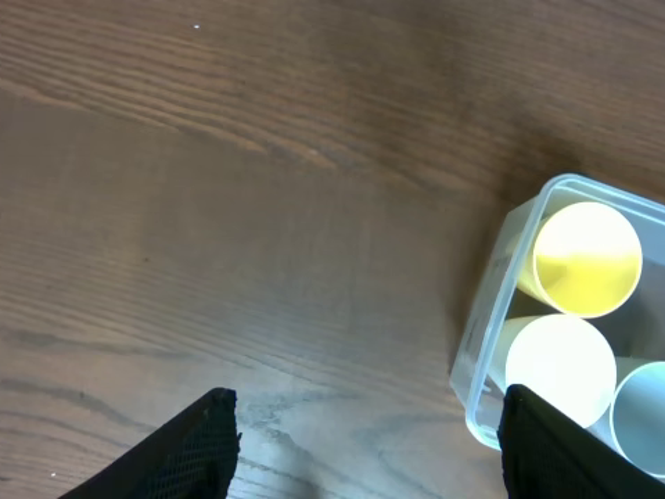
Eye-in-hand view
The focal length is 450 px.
> Say the depth of point 646,228. (in cm) No need to be exact. Number only.
30
> How much distance separates the camera from point 561,226, in cm? No need to be exact. Number only.
30
> What's the straight distance from point 67,379 over to point 647,316, in cm? No need to be exact. Number only.
50
